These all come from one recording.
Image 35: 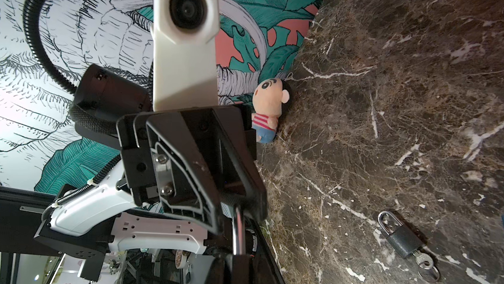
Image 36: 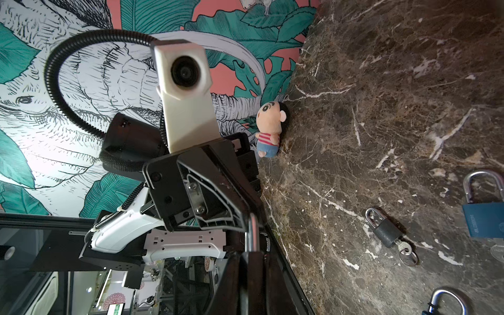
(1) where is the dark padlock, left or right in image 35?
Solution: right
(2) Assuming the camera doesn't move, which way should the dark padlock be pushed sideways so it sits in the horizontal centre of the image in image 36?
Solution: left
